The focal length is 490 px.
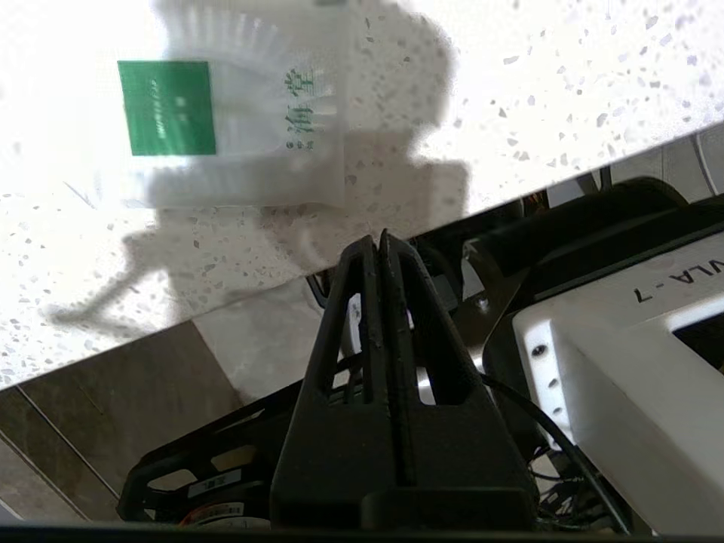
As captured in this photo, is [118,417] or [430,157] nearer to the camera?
[430,157]

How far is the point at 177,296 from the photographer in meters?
0.196

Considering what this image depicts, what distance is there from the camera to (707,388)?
0.248 meters

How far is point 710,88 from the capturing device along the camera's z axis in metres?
0.191

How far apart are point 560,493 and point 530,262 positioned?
0.201m

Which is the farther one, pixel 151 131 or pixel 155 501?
pixel 155 501

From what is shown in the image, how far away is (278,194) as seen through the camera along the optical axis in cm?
17.3

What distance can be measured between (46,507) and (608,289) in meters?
0.683

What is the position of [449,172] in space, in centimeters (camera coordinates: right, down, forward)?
(3.3, -3.8, 19.0)

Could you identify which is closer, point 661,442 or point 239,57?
point 239,57

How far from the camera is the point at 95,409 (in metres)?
0.720

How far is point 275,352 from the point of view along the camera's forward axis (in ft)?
4.352

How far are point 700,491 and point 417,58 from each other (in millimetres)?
225

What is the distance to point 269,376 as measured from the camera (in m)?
1.363

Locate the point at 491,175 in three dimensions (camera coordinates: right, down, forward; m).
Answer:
(0.050, -0.038, 0.193)

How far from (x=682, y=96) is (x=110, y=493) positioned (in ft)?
2.622

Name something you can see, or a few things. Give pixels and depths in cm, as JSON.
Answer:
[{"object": "squarish packet", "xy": [231, 124], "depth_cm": 16.0}]

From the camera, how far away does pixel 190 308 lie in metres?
0.200
